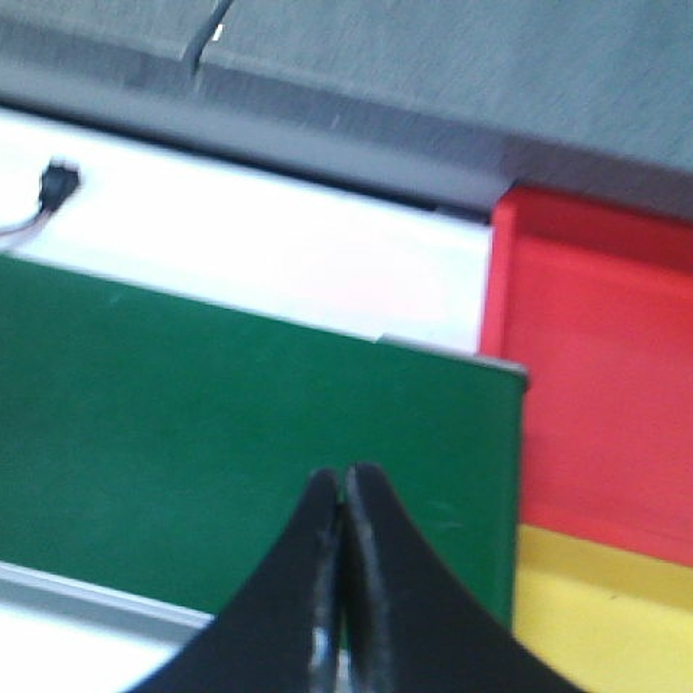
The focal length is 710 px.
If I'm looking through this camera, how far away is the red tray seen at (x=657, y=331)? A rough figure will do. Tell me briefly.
48 cm, roughly.
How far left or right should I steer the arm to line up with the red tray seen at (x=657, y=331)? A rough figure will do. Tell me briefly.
Roughly 20 cm right.
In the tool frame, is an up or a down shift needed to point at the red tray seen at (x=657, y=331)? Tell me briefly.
Shift down.
